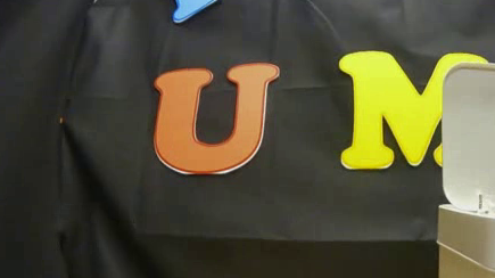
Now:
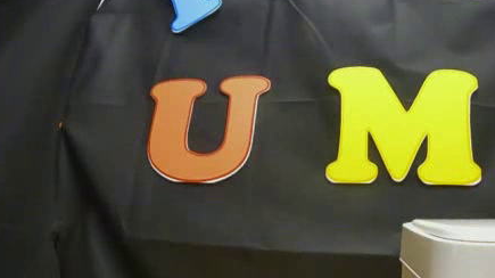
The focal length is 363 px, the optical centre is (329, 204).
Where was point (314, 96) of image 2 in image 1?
[325, 82]
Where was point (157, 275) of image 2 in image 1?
[171, 272]
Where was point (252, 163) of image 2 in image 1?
[264, 152]
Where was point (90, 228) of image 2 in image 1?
[97, 226]
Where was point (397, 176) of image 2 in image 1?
[414, 160]
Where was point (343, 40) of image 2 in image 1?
[351, 25]
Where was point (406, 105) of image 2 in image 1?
[420, 88]
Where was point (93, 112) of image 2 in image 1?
[96, 106]
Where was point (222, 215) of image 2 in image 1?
[236, 207]
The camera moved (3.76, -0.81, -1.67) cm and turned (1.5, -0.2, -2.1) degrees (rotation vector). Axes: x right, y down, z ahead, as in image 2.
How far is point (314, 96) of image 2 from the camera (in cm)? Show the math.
Same point in image 1: (325, 82)
Lens distortion: too large to triangulate
Estimated depth ≈ 73.9 cm
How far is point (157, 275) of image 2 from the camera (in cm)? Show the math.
Same point in image 1: (171, 272)
Lens distortion: too large to triangulate
Estimated depth ≈ 74.1 cm
